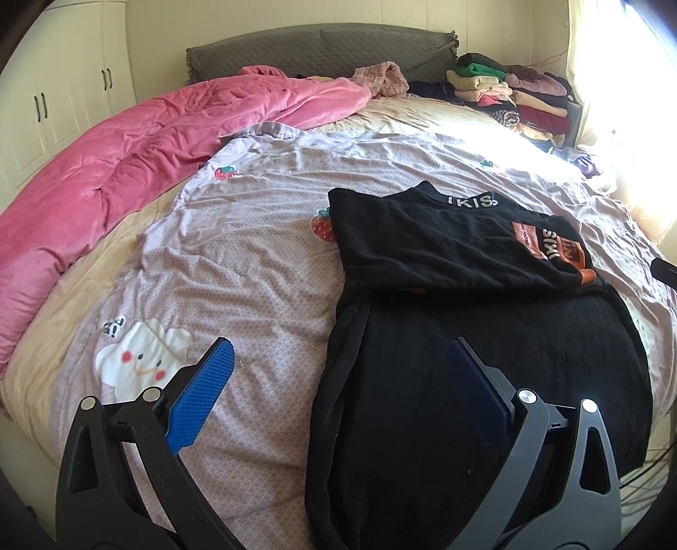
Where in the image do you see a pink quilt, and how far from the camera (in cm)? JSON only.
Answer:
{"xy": [127, 161], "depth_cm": 49.0}

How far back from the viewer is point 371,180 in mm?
412

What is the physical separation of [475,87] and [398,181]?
158.9 centimetres

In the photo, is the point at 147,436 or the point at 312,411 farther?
the point at 312,411

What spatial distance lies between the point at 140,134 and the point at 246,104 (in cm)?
37.0

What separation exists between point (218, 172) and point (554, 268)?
614 mm

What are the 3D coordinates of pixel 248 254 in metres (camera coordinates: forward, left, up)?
(0.291, 0.104, 0.018)

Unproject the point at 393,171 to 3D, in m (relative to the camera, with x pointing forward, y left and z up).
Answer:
(0.426, -0.096, 0.170)

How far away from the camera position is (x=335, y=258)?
0.923ft

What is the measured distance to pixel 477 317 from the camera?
208 mm

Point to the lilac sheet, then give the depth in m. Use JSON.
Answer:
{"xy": [254, 254], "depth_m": 0.291}

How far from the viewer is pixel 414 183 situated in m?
0.41

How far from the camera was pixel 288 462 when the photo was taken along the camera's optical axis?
0.13m

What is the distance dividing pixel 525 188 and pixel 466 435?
19.78 inches

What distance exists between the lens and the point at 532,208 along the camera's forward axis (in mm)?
366

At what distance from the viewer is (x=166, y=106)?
0.67 meters

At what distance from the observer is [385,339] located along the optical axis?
190mm

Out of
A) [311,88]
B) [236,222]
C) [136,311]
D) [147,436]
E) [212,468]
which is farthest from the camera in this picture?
[311,88]

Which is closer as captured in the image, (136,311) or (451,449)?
(451,449)

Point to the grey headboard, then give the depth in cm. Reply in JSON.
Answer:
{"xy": [322, 47], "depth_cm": 141.6}
